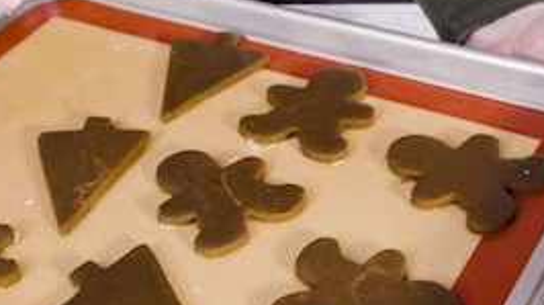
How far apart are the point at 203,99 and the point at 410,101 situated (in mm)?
171

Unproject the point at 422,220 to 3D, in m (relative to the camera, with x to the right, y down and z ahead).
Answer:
(0.11, 0.05, 0.75)

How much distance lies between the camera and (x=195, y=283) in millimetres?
713

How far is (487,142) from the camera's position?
80 centimetres

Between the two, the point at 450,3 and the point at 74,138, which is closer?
the point at 74,138

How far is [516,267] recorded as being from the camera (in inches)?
27.8

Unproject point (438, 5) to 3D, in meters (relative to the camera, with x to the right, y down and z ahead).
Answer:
(0.17, -0.15, 1.06)

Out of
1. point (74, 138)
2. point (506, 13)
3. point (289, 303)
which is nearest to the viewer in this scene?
point (289, 303)

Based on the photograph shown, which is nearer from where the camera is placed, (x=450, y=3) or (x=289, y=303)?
(x=289, y=303)

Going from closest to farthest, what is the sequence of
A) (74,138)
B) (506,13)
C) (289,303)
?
(289,303), (74,138), (506,13)

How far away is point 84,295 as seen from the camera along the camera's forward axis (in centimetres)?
69

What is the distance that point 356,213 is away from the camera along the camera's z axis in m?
0.76

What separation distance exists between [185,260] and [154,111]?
18 centimetres

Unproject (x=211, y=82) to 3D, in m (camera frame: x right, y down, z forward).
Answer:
(-0.05, -0.06, 0.87)

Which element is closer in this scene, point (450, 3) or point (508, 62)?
point (508, 62)

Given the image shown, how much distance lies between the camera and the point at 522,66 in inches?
33.5

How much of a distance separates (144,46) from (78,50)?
60 millimetres

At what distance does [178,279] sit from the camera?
2.35 feet

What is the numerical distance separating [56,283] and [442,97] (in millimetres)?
355

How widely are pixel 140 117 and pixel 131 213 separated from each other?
0.39 feet

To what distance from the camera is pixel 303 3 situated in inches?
58.0

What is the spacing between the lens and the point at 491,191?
75cm

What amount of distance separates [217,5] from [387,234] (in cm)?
32
